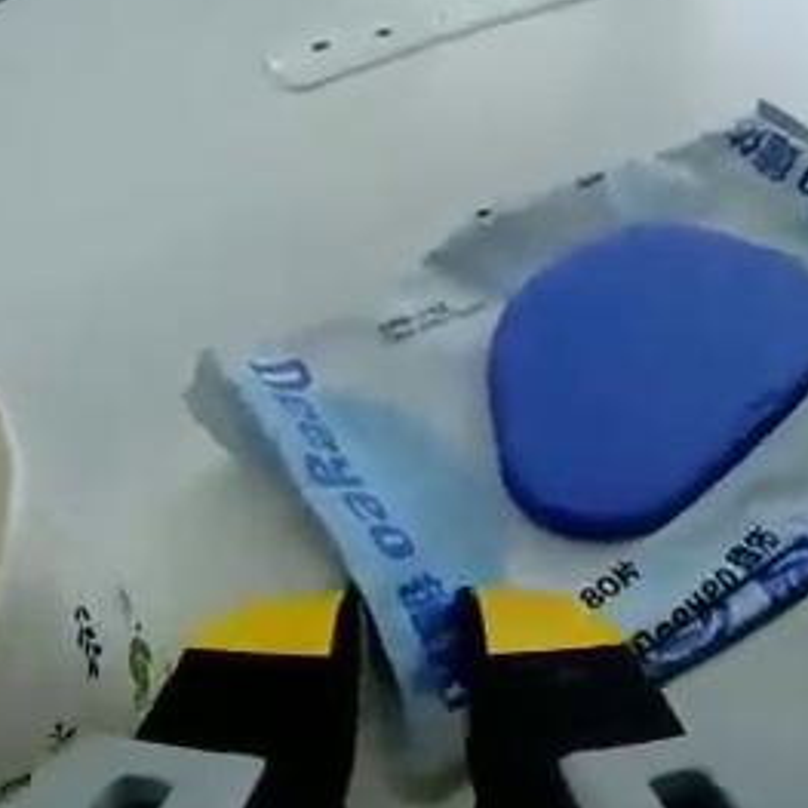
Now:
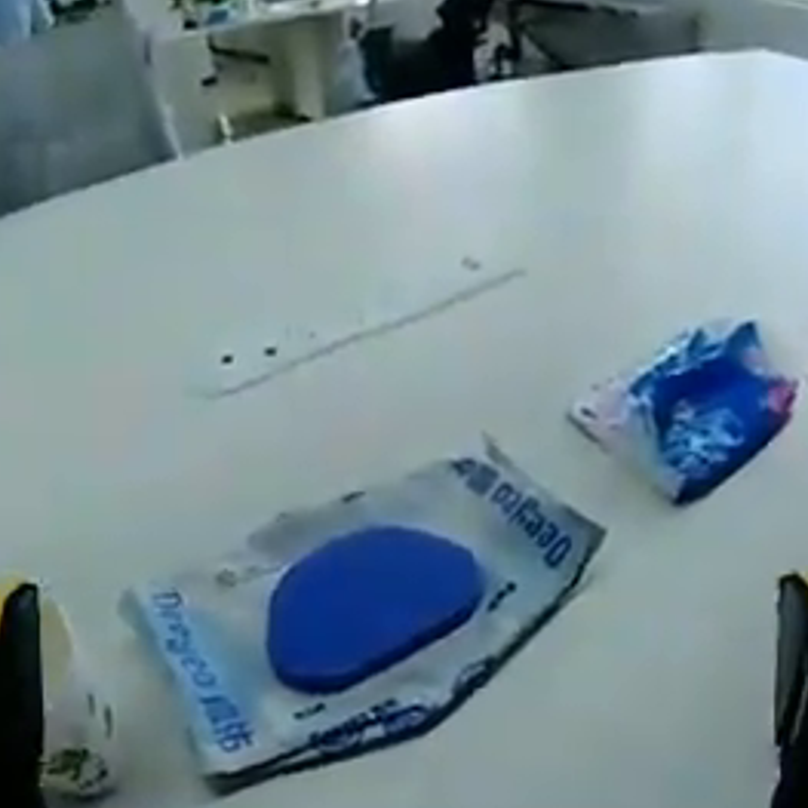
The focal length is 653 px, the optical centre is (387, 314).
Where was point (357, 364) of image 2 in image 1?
[523, 43]
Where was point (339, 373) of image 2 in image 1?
[500, 51]
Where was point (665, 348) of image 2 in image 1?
out of view
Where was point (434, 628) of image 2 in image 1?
[785, 392]
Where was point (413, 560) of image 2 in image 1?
[719, 276]
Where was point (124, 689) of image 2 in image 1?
[194, 564]
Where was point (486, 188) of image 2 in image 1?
out of view
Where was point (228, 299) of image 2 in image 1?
out of view
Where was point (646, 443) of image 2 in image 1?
out of view
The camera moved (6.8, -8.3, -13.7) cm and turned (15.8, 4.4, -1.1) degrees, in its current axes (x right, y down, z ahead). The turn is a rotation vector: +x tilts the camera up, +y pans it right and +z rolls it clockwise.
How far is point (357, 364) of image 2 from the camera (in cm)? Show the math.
Match in image 1: (523, 43)
Lens distortion: too large to triangulate
Depth ~ 47.4 cm
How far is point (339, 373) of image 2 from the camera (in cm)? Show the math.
Match in image 1: (500, 51)
Lens distortion: too large to triangulate
Depth ~ 46.4 cm
